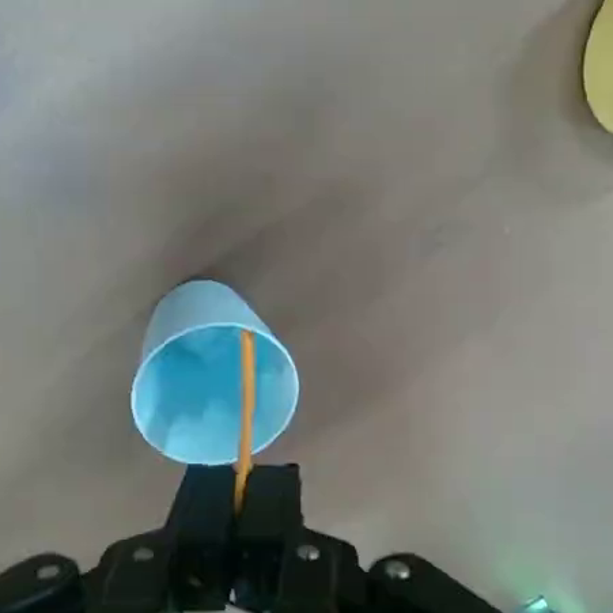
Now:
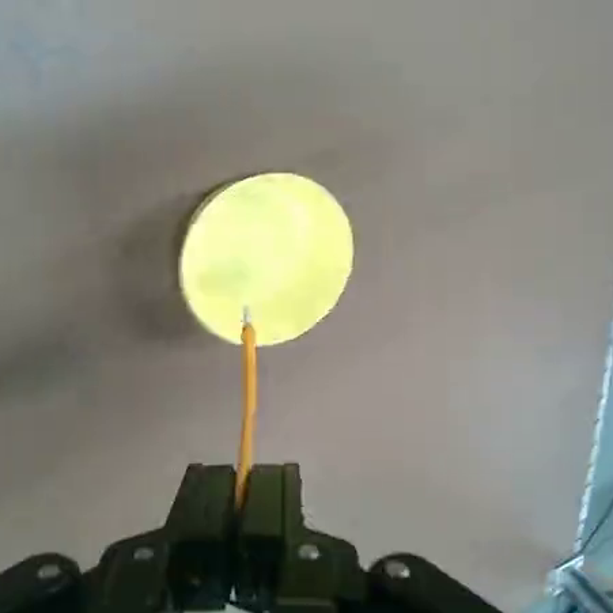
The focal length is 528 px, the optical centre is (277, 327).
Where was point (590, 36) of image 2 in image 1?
out of view
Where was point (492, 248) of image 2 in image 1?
out of view
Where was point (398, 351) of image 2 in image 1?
out of view
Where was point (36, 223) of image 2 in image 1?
[423, 70]
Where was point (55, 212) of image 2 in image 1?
[442, 51]
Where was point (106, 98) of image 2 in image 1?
out of view
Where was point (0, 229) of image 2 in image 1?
[387, 86]
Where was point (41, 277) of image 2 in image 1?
[428, 140]
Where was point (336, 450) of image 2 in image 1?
out of view
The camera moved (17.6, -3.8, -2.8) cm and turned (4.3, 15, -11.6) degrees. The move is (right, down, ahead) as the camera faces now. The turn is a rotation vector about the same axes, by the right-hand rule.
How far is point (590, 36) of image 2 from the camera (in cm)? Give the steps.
Same point in image 1: out of view, so can't triangulate
Depth by eye ~ 40.7 cm
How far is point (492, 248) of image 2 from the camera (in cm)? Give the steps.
Same point in image 1: out of view, so can't triangulate
Depth by eye ~ 46.5 cm
